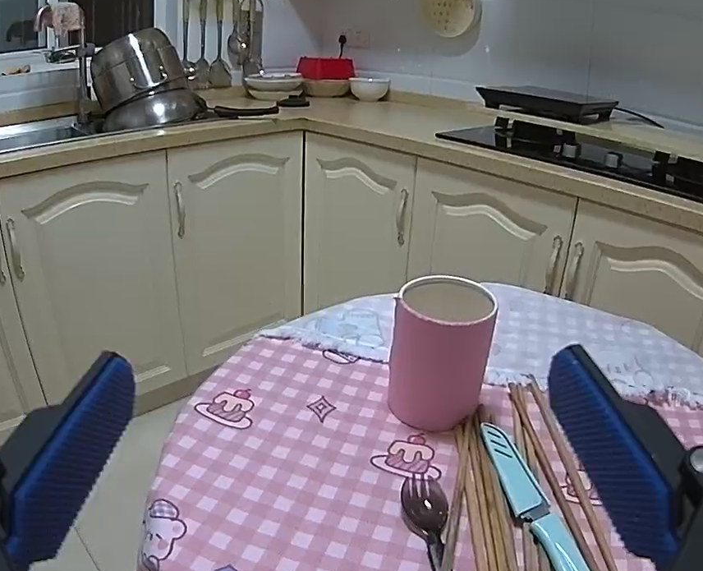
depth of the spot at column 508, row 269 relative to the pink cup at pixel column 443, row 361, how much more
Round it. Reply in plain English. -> The spot at column 508, row 269 is more remote from the camera than the pink cup at pixel column 443, row 361 by 68 centimeters.
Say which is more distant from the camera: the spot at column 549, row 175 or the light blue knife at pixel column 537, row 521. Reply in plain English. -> In terms of distance to the camera, between the spot at column 549, row 175 and the light blue knife at pixel column 537, row 521 the larger belongs to the spot at column 549, row 175.
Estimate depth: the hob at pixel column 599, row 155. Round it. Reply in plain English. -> The distance from the camera to the hob at pixel column 599, row 155 comes out to 102 centimeters.
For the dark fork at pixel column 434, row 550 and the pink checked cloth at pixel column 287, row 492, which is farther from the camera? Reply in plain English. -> Out of the dark fork at pixel column 434, row 550 and the pink checked cloth at pixel column 287, row 492, the one further from the camera is the pink checked cloth.
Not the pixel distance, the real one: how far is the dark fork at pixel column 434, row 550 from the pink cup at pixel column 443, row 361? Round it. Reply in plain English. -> The distance from the dark fork at pixel column 434, row 550 to the pink cup at pixel column 443, row 361 is 15 centimeters.
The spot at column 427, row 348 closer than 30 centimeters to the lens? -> no
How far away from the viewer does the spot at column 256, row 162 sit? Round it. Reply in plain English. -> The spot at column 256, row 162 has a depth from the camera of 132 centimeters.
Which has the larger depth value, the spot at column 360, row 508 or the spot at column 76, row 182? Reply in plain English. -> Of the spot at column 360, row 508 and the spot at column 76, row 182, the one with the larger depth is the spot at column 76, row 182.
